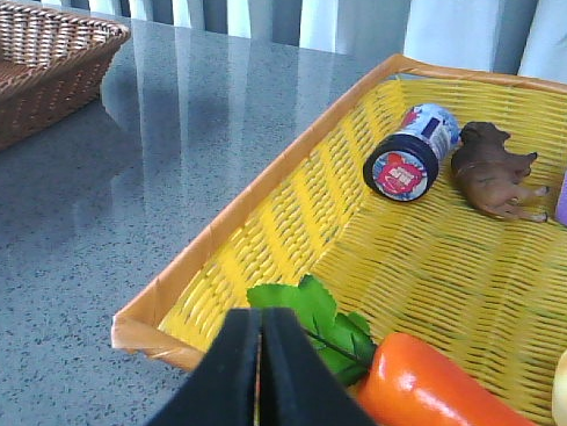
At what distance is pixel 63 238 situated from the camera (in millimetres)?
388

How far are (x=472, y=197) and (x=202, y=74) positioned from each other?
1.155 feet

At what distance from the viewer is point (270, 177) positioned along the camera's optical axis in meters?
0.32

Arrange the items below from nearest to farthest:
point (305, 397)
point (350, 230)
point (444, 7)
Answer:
point (305, 397)
point (350, 230)
point (444, 7)

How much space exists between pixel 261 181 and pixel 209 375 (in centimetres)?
23.0

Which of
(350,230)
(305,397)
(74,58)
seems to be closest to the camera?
(305,397)

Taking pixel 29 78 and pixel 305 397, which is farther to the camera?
pixel 29 78

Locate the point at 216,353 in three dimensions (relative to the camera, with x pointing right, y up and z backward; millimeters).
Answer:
(-11, -23, -92)

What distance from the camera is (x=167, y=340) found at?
21.5 cm

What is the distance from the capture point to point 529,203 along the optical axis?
414 mm

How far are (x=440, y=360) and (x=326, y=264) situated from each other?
0.12 m

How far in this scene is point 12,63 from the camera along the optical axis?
2.072 ft

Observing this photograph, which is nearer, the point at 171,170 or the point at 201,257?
the point at 201,257

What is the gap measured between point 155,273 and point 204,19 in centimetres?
52.6

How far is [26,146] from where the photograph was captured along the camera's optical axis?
48.7 cm

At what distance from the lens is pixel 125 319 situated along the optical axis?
0.22 metres

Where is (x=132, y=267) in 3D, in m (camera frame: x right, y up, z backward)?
(-0.098, -0.035, -0.368)

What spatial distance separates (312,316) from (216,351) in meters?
0.17

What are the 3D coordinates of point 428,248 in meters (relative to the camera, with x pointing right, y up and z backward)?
(0.096, -0.024, -0.383)

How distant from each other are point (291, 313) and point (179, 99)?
0.51 meters

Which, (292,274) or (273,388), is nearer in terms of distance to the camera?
(273,388)

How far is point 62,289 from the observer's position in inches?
13.67

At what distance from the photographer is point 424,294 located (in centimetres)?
34.7
